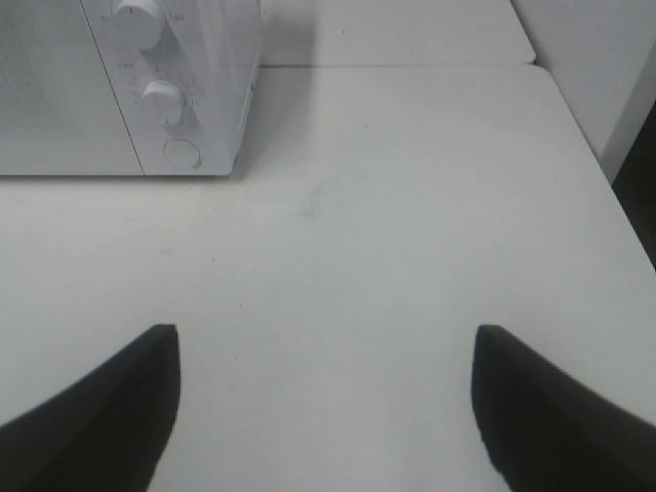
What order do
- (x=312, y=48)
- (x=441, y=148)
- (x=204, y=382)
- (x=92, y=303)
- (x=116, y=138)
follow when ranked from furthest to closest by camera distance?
1. (x=312, y=48)
2. (x=441, y=148)
3. (x=116, y=138)
4. (x=92, y=303)
5. (x=204, y=382)

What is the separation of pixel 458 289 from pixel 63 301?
0.347 metres

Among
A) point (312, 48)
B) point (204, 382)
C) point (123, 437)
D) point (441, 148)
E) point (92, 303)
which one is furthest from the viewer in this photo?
point (312, 48)

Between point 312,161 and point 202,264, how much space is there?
0.177 metres

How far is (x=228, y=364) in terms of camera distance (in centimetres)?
40.7

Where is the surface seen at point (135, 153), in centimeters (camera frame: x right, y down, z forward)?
(-19.4, -7.3, 51.9)

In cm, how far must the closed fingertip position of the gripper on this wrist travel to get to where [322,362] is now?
29.4

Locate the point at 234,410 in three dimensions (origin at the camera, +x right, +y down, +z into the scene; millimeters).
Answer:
(-70, 137, 382)

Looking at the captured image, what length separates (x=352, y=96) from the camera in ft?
2.170

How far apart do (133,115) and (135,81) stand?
0.038 m

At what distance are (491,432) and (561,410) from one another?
31 mm

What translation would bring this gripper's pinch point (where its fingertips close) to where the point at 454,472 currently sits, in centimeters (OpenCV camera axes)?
(8.5, 13.4, 22.5)

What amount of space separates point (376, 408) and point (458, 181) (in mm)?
269

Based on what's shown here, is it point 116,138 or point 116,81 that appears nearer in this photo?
point 116,81

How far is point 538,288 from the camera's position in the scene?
448mm

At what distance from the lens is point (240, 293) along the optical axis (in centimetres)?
45.3

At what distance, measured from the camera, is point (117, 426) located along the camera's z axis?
0.279ft

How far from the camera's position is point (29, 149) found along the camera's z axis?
1.707 ft

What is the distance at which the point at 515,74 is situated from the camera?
69.2 cm

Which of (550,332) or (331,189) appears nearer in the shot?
(550,332)

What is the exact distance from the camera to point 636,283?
1.477 ft

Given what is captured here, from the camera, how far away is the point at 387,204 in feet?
1.721

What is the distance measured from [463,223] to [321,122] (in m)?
0.224

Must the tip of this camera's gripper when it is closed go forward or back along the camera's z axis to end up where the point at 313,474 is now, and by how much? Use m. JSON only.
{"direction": "forward", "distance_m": 0.229}

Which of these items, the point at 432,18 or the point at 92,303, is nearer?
the point at 92,303

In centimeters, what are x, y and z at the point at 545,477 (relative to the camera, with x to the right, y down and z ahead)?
(3.7, 4.3, 8.8)

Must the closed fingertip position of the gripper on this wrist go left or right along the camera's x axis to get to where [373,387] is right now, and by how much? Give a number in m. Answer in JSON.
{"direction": "right", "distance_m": 0.034}
